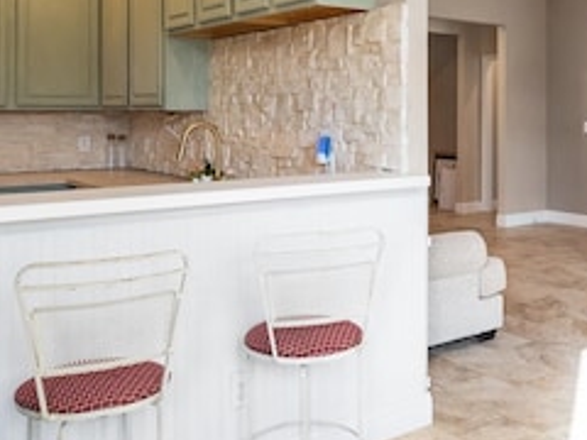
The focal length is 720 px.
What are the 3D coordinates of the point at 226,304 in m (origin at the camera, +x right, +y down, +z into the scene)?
(-0.22, 0.28, 2.66)

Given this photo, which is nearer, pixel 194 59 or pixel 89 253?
pixel 89 253

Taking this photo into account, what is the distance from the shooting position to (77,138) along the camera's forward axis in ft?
19.5

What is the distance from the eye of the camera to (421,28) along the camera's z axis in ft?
10.4

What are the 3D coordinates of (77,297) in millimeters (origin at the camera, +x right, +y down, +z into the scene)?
(-661, 224, 2436)

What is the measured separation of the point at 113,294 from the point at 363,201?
101 centimetres

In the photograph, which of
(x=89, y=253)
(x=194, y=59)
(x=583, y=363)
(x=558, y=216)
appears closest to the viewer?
(x=89, y=253)

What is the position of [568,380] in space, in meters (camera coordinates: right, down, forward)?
(1.39, 0.79, 3.61)

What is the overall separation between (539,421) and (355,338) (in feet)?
4.01

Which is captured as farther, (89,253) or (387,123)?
(387,123)

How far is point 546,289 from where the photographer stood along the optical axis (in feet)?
17.6

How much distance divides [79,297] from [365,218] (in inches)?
43.4

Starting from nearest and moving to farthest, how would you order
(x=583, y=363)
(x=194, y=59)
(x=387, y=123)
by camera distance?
(x=387, y=123), (x=583, y=363), (x=194, y=59)

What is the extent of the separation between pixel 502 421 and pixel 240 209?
1.54 m

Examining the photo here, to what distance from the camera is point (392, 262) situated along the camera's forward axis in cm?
302

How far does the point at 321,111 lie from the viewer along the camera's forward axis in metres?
3.68

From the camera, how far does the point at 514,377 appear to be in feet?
12.1

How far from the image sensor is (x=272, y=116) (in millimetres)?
4133

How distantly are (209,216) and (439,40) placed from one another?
8211 mm

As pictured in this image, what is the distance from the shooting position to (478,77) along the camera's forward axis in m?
9.11

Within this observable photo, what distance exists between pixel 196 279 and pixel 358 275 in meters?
0.68

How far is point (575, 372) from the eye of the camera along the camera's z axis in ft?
12.1

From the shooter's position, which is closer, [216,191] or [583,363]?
[216,191]
